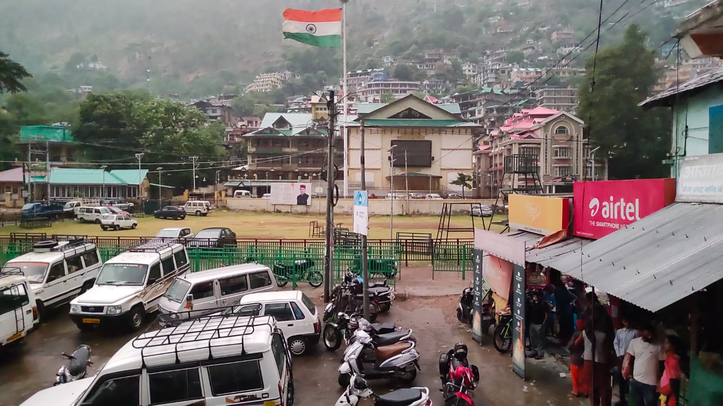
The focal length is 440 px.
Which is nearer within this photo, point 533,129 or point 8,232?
point 8,232

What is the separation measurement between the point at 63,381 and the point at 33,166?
173ft

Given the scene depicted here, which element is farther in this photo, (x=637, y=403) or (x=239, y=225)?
(x=239, y=225)

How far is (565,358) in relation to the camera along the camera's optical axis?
854cm

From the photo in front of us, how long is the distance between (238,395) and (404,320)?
7.43 metres

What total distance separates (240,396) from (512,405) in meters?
4.28

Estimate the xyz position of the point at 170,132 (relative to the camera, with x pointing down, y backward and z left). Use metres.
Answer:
(-9.54, -59.91, 25.87)

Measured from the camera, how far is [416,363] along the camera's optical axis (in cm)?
768

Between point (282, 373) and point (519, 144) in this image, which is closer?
point (282, 373)

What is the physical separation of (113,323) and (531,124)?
54077mm

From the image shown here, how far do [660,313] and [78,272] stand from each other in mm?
14029

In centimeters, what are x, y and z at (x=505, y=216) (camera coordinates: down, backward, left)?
(135, -4297, -1405)

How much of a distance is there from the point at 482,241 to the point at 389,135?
49789 millimetres

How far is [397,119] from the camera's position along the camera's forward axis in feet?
191

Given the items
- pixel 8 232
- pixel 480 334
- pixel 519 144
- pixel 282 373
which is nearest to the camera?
pixel 282 373

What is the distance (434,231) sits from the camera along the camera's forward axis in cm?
3250

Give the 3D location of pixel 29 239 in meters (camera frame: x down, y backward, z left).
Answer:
(1.80, -21.81, 16.43)

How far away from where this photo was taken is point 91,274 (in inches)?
518

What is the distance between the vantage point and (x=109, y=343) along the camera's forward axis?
9805 millimetres

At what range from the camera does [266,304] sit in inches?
344

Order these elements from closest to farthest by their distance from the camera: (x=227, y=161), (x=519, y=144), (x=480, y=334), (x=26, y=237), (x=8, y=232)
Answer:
(x=480, y=334) → (x=26, y=237) → (x=8, y=232) → (x=519, y=144) → (x=227, y=161)

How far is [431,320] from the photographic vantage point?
38.4ft

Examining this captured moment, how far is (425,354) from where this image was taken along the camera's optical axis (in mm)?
9234
